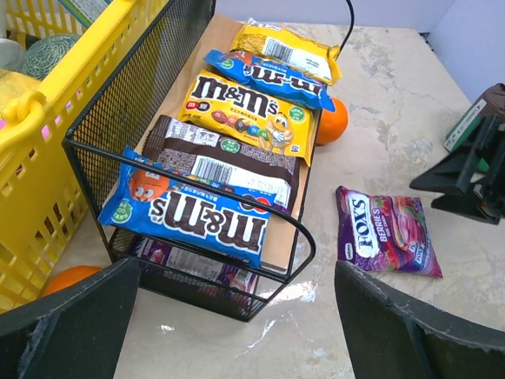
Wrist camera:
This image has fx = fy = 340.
**Question:** Using a depth slice that isolates whichever of the yellow packet seen at 259,119 and the orange seen at 334,122 is nearer, would the slice contain the orange seen at 334,122?
**Answer:** No

**Question:** If two balls were rolled at equal speed straight from the camera, one to the orange seen at 334,122 and one to the yellow packet seen at 259,119, which object would be hit later, the orange seen at 334,122 or the yellow packet seen at 259,119?
**Answer:** The orange

